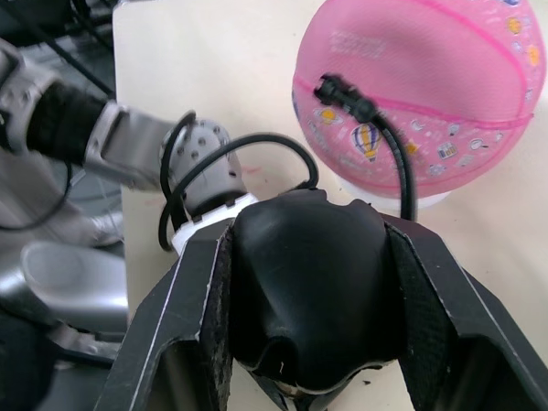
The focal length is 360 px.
**Can you tell how far pixel [179, 231] is from the camera?
1) 6 in
2) 17 in
3) 3 in
4) 10 in**
4) 10 in

**Depth estimate for pixel [330, 27], please.
1) 18 in
2) 3 in
3) 5 in
4) 10 in**
4) 10 in

**Could you figure out which of pixel [333, 33] and pixel [145, 169] is farther away?
1) pixel [333, 33]
2) pixel [145, 169]**
2) pixel [145, 169]

**Depth of pixel [193, 83] from the viewer?
1) 7 in
2) 19 in
3) 11 in
4) 33 in**
2) 19 in

**What distance separates pixel [7, 126] from the camera?
1) 6 in
2) 10 in**
2) 10 in

**Depth of pixel [538, 289] from the viewer?
1) 22 in
2) 10 in**
2) 10 in

